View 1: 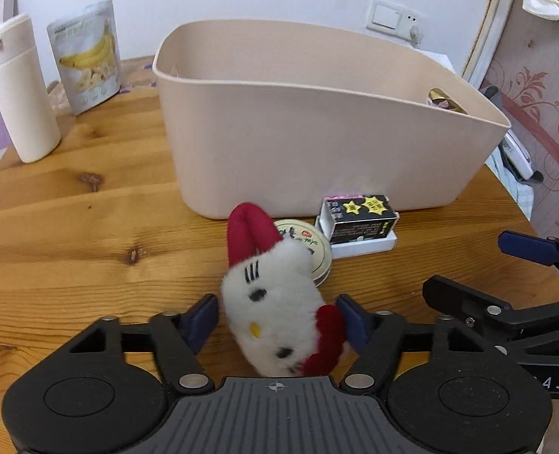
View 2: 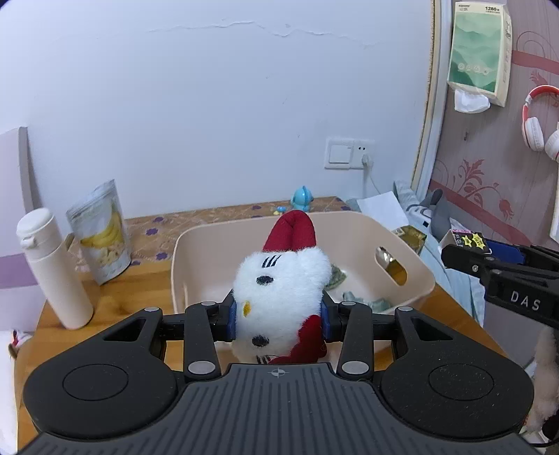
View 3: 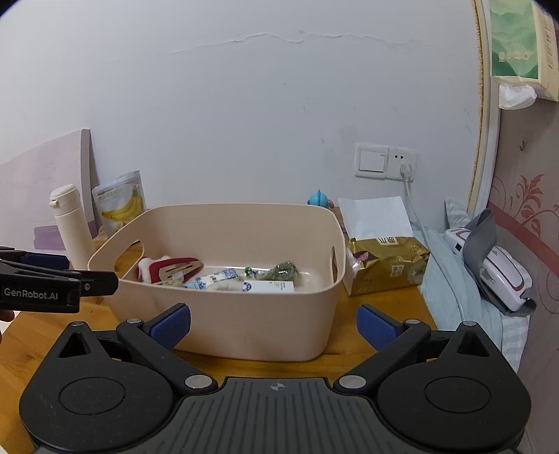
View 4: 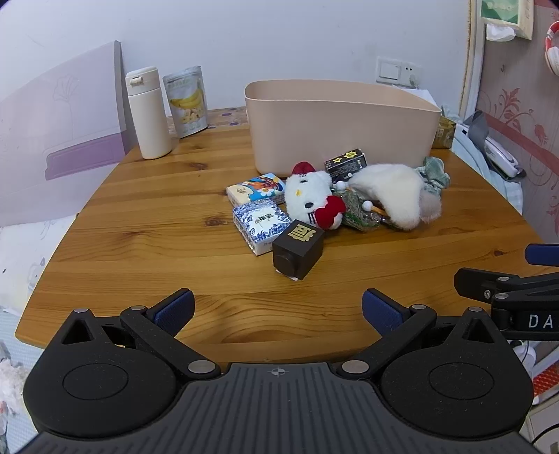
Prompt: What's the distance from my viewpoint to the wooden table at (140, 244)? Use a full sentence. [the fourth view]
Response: The wooden table at (140, 244) is at a depth of 264 mm.

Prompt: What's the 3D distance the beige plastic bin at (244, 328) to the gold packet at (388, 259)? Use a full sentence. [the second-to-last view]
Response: The real-world distance between the beige plastic bin at (244, 328) and the gold packet at (388, 259) is approximately 224 mm.

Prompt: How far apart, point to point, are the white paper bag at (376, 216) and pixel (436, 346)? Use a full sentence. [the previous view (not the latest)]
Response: Pixel (436, 346) lies at a distance from the white paper bag at (376, 216) of about 350 mm.

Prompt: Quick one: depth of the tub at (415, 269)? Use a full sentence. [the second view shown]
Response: The depth of the tub at (415, 269) is 300 mm.

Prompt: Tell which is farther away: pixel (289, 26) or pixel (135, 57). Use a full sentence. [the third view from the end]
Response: Of pixel (289, 26) and pixel (135, 57), the more distant from the viewpoint is pixel (289, 26).

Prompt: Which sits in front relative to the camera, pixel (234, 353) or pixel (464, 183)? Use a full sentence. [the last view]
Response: The nearer to the camera, of pixel (234, 353) and pixel (464, 183), is pixel (234, 353).

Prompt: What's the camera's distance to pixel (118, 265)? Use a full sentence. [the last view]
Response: The scene depth at pixel (118, 265) is 241 mm.

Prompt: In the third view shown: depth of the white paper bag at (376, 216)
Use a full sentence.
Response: The white paper bag at (376, 216) has a depth from the camera of 403 mm.

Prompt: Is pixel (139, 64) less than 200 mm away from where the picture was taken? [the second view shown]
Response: no

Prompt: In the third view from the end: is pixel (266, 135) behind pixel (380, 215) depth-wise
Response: yes

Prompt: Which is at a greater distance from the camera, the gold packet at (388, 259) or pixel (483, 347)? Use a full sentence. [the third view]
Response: In terms of distance to the camera, between the gold packet at (388, 259) and pixel (483, 347) the larger belongs to the gold packet at (388, 259).

